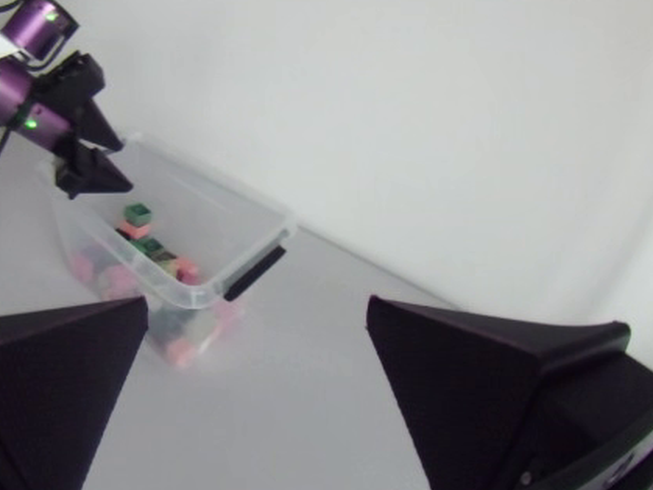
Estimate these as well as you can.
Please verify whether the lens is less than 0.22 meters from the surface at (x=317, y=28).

nope

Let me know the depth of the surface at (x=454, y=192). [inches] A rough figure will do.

approx. 23 inches

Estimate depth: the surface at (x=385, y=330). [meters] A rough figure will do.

approx. 0.11 meters

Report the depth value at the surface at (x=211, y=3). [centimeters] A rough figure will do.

approx. 55 centimeters

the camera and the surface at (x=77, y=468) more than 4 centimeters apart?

yep

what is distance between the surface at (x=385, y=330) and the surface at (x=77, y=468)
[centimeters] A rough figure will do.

approx. 9 centimeters

